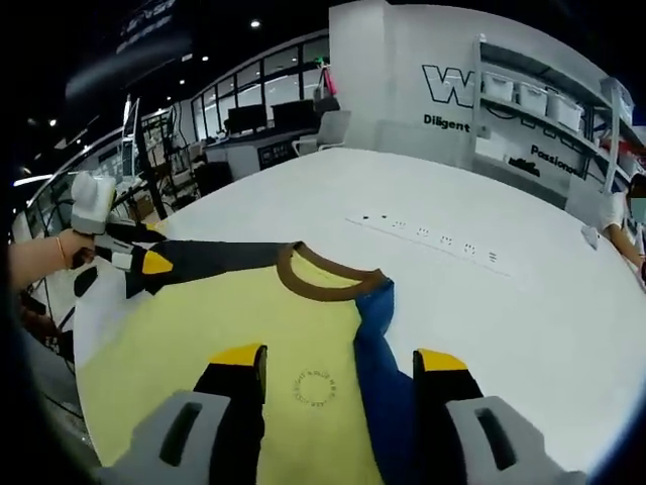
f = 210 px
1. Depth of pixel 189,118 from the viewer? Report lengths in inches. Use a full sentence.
Pixel 189,118 lies at roughly 162.4 inches from the camera.
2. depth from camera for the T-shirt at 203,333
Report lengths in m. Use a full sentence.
In this image, the depth of the T-shirt at 203,333 is roughly 0.187 meters.
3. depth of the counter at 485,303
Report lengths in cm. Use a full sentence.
In camera coordinates, the counter at 485,303 has a depth of 20.5 centimeters.
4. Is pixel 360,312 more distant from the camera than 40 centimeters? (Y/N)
N
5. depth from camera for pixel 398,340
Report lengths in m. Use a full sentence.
Pixel 398,340 has a depth from the camera of 0.185 meters.
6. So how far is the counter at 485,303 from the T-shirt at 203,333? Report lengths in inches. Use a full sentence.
Going straight from the counter at 485,303 to the T-shirt at 203,333 covers 12.8 inches.
